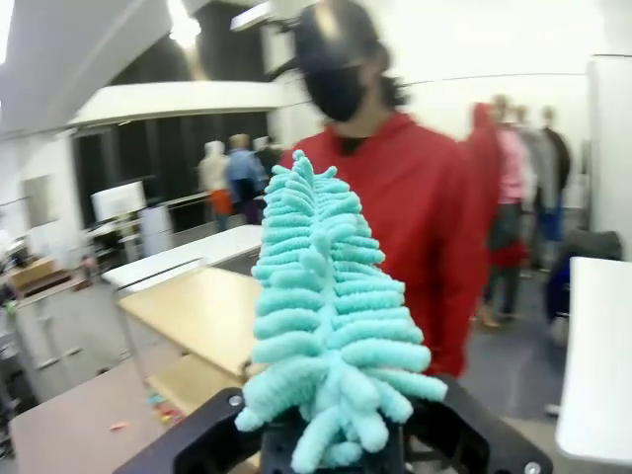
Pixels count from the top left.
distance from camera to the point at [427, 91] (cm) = 464
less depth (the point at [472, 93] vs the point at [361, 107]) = point at [361, 107]
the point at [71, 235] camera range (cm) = 481
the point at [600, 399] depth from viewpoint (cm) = 56
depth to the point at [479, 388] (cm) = 179
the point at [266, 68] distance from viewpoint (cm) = 637
